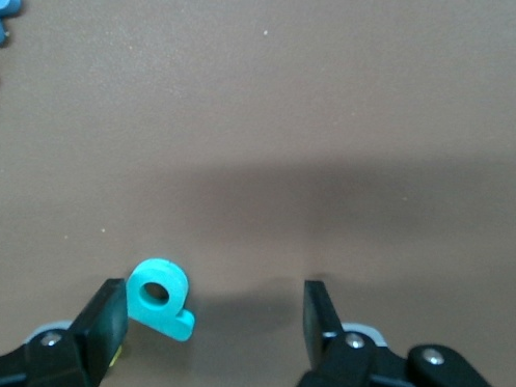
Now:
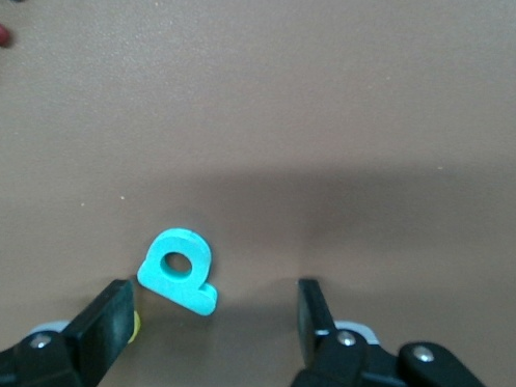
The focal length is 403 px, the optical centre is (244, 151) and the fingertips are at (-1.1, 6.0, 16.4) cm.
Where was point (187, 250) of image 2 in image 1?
[164, 281]
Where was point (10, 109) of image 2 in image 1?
out of view
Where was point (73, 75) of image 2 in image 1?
[54, 115]
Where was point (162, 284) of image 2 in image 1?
[141, 312]
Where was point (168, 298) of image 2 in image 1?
[147, 325]
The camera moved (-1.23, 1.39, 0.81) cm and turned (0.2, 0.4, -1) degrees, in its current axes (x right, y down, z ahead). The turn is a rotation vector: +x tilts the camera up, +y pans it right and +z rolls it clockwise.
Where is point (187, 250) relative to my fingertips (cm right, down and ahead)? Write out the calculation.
In image 1: (164, 281)
Lens distortion: small
With the camera's turn undone = (164, 281) rotated by (-0.2, -0.4, 1) degrees = (159, 281)
Disparity in y = 281 - 250 = 31 px
Pixels from centre = 281 - 151 = 130 px
Depth = (focal length × move down - pixels from centre × move ahead) / disparity = (403 × 1.39 - 130 × 0.81) / 31 = (560.17 - 105.3) / 31 = 454.87 / 31 = 14.7 cm
Right of the camera = (x - centre x) × depth / focal length = (187 - 244) × 14.7 / 403 = -2.1 cm
Down from the camera = (y - centre y) × depth / focal length = (250 - 151) × 14.7 / 403 = 3.6 cm
From the fingertips = (right, down, depth) - fingertips = (-2.1, 3.6, 14.7) - (-1.1, 6.0, 16.4) = (-1.0, -2.4, -1.7) cm
Is that point where the fingertips would close? no
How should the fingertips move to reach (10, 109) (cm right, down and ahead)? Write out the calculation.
In image 1: out of view, so can't triangulate
Estimated depth ≈ 15.3 cm
Right of the camera = (x - centre x) × depth / focal length = (10 - 244) × 15.3 / 403 = -8.9 cm
Down from the camera = (y - centre y) × depth / focal length = (109 - 151) × 15.3 / 403 = -1.6 cm
From the fingertips = (right, down, depth) - fingertips = (-8.9, -1.6, 15.3) - (-1.1, 6.0, 16.4) = (-7.8, -7.6, -1.1) cm
Is that point where the fingertips would close? no
